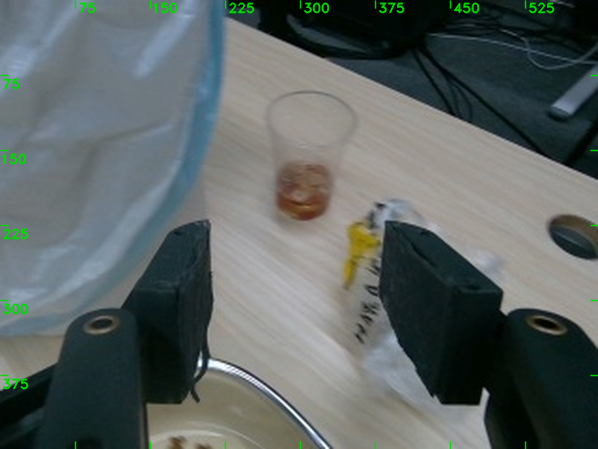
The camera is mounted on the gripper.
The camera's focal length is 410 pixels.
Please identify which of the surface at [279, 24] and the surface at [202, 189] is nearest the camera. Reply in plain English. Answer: The closer one is the surface at [202, 189].
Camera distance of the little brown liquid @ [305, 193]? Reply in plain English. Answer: Maybe 34.4 centimetres.
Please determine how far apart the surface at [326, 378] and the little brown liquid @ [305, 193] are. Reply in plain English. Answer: They're about 14.7 centimetres apart.
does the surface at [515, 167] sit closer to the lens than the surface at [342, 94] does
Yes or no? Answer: Yes.
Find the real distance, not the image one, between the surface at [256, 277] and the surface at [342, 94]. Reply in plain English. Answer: Close to 27.4 centimetres.
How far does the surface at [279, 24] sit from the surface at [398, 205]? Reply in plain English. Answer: Roughly 154.8 centimetres in a straight line.
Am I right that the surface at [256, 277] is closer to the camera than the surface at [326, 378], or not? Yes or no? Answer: No.
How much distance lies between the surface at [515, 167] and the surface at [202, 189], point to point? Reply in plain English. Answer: Around 31.3 centimetres.
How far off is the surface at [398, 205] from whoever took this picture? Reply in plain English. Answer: About 29.2 centimetres from the camera.
